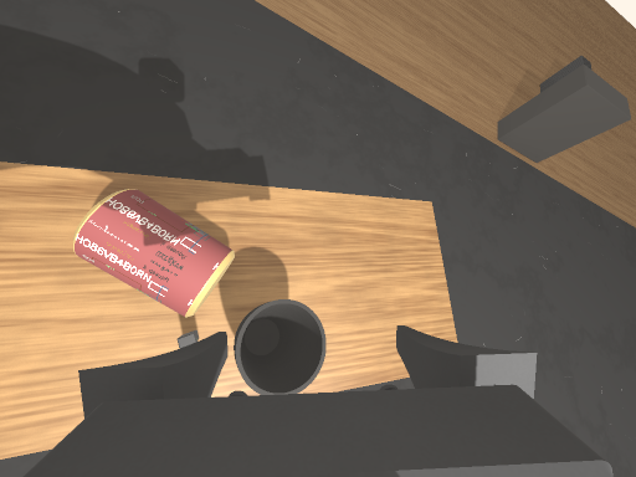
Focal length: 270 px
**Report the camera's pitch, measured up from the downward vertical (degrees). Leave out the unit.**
26

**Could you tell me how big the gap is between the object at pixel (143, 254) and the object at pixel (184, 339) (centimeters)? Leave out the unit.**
1.4

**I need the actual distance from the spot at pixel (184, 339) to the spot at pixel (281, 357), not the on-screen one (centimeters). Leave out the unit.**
9.7

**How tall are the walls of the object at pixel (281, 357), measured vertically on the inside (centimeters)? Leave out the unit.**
9.7

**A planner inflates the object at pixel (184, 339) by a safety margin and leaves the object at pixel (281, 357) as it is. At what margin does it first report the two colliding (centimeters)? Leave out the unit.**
3.1

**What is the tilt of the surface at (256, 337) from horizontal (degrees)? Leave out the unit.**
0

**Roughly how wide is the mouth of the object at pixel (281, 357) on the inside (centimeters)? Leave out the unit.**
6.5

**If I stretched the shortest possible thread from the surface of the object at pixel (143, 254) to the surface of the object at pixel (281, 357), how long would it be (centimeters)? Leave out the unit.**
3.8

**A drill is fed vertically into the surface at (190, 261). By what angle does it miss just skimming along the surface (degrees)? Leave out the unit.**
85

